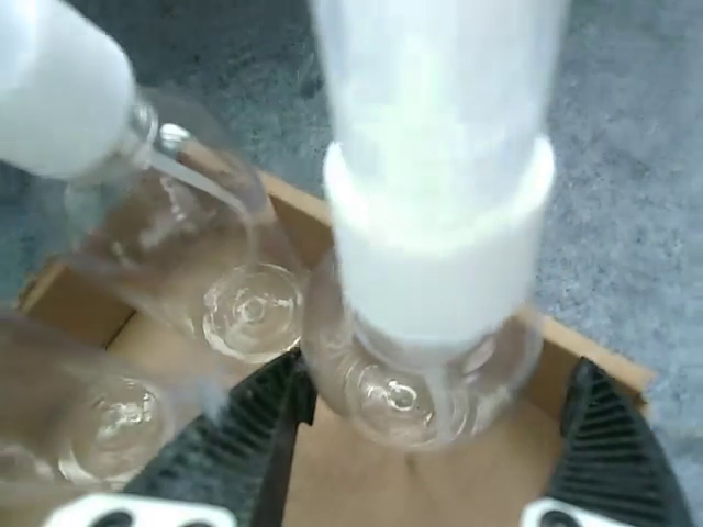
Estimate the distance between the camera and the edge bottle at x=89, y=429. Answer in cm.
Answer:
16.1 cm
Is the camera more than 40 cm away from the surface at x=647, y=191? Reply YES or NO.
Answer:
NO
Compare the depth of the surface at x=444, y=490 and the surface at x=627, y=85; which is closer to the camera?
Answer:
the surface at x=444, y=490
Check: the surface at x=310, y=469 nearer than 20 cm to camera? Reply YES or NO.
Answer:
YES
